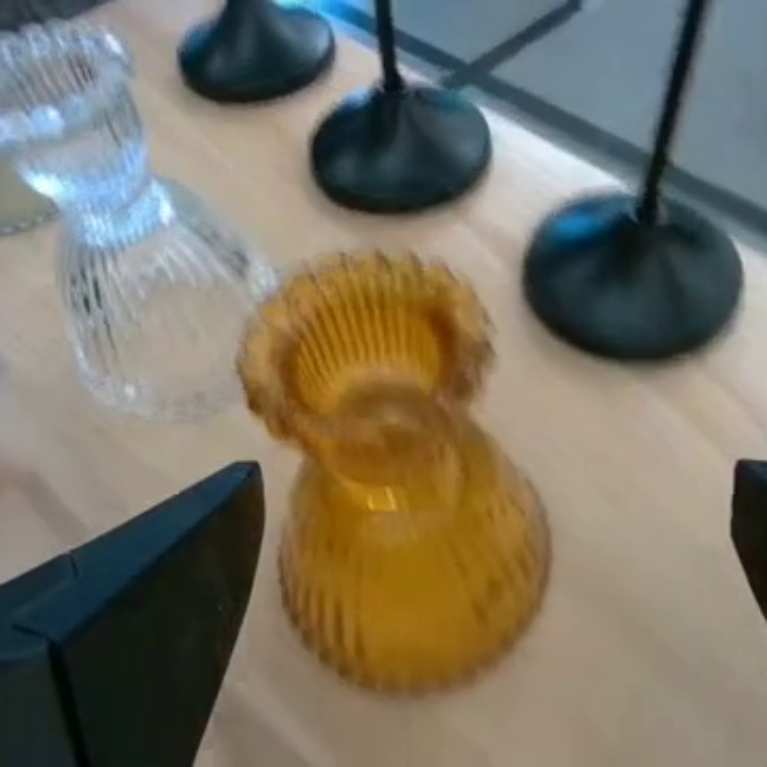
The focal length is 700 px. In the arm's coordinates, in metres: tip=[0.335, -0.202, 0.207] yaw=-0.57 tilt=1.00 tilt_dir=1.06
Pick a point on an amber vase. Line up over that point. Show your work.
Amber vase: at (416, 544)
Spot straight below the gripper: (518, 623)
Gap right in the image ≈ -0.020 m
Gap up in the image ≈ 0.009 m
Image right, in the arm's axes = (cos(yaw), sin(yaw)) = (cos(-0.57), sin(-0.57)) = (0.842, -0.540)
Image up, in the arm's axes = (-sin(yaw), cos(yaw)) = (0.540, 0.842)
Move = gap right * image right + gap up * image up = -0.020 * (0.842, -0.540) + 0.009 * (0.540, 0.842) = (-0.012, 0.018) m
New position = tip + move = (0.335, -0.202) + (-0.012, 0.018) = (0.323, -0.184) m
Length of the move = sqrt((-0.012)^2 + 0.018^2) = 0.022 m
Lined up to begin with (within 0.02 m)? 0.022 >= 0.02, so no
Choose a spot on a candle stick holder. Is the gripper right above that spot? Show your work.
Candle stick holder: at (401, 139)
Spot straight below the gripper: (518, 623)
Gap right in the image ≈ -0.030 m
Gap up in the image ≈ 0.161 m
Image right, in the arm's axes = (cos(yaw), sin(yaw)) = (cos(-0.57), sin(-0.57)) = (0.842, -0.540)
Image up, in the arm's axes = (-sin(yaw), cos(yaw)) = (0.540, 0.842)
Move = gap right * image right + gap up * image up = -0.030 * (0.842, -0.540) + 0.161 * (0.540, 0.842) = (0.062, 0.152) m
New position = tip + move = (0.335, -0.202) + (0.062, 0.152) = (0.397, -0.050) m
Length of the move = sqrt(0.062^2 + 0.152^2) = 0.164 m
Lined up (within 0.02 m)? 0.164 >= 0.02, so no
